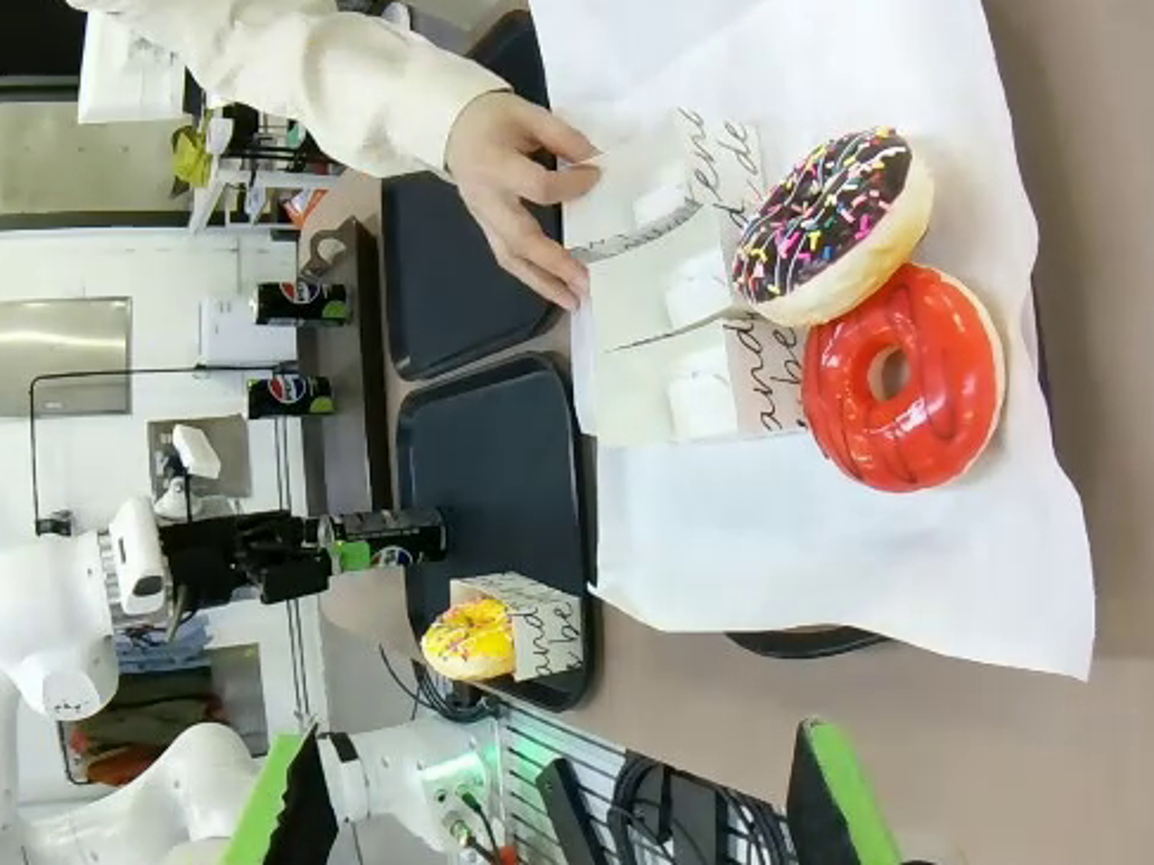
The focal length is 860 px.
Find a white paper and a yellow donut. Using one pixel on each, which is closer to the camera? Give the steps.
White paper: at (813, 29), depth ≈ 33.0 cm
Yellow donut: at (467, 645), depth ≈ 58.8 cm
Compare the depths: 33.0 < 58.8
Closer: white paper
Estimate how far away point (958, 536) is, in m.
0.299
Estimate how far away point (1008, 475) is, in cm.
27.6
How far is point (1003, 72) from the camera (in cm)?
26.2
